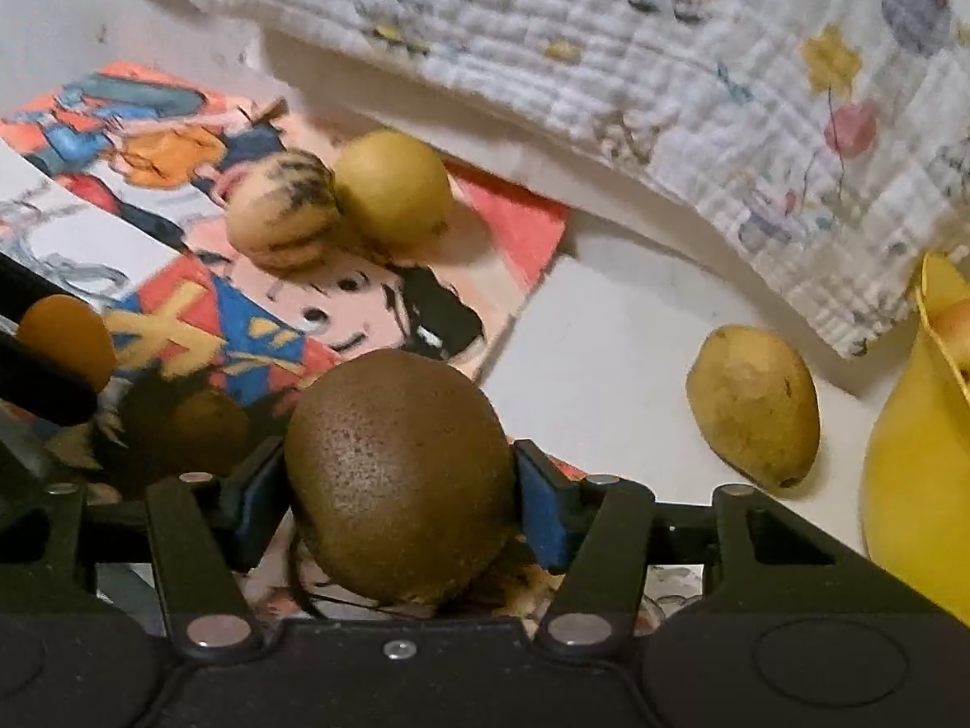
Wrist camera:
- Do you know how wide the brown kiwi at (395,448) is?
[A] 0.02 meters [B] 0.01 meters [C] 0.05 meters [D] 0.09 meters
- C
